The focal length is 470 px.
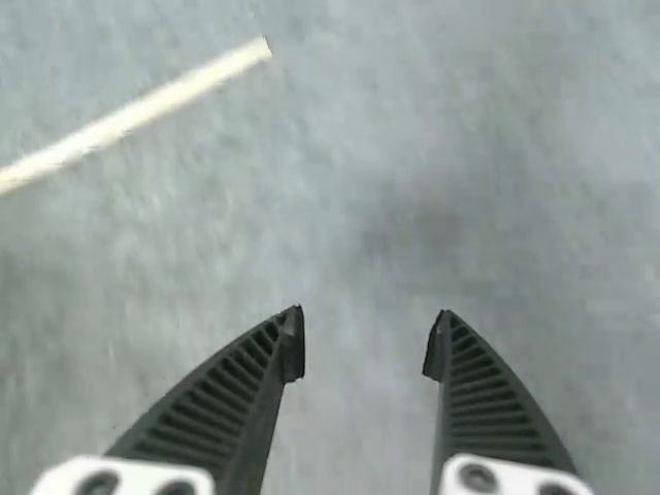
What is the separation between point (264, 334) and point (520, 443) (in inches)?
2.34

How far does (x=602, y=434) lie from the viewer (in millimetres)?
178

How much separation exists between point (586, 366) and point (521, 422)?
121 millimetres

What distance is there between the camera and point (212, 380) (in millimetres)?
97

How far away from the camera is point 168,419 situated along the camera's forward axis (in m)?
0.087

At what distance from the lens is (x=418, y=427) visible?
0.615ft

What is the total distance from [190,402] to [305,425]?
111 millimetres

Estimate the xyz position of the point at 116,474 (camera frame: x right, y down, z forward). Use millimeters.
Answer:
(-32, 35, 71)

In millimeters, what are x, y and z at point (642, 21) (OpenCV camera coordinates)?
(144, -100, 210)

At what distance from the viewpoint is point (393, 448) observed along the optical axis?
18.6 cm

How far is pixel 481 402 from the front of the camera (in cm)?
9.2

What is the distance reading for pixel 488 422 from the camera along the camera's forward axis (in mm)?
87

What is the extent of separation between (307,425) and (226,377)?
0.105m

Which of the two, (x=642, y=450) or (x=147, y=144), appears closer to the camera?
(x=642, y=450)

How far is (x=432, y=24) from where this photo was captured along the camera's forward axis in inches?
8.67

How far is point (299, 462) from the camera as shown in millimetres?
189

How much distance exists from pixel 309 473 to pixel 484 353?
0.114 meters

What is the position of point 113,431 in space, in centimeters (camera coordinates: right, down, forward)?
(-9.2, 8.2, 20.4)
